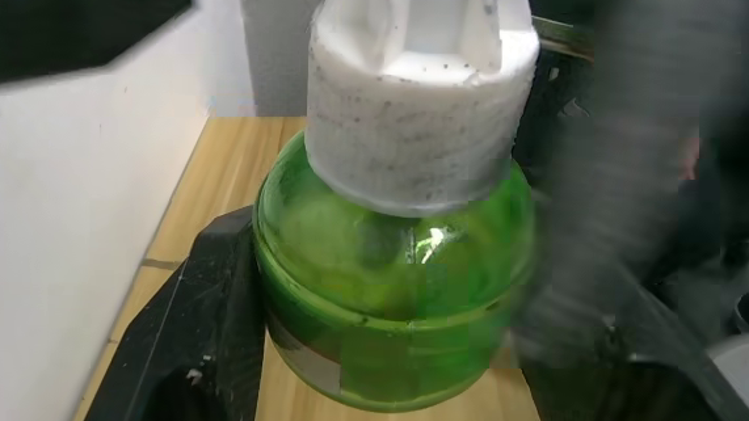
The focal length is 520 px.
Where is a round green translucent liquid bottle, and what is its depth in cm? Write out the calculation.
Position in the image: (390, 307)
Edge pixels: (259, 261), (514, 297)
Size in pixels = sqrt((514 - 259)^2 + (297 - 261)^2) = 258 px
True size ≈ 3.4 cm
Distance from the camera = focal length * true size / size in pixels = 520 * 3.4 / 258 = 6.9 cm
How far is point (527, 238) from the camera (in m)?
0.065
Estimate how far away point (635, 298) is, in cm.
6.3
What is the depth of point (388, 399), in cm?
7.9
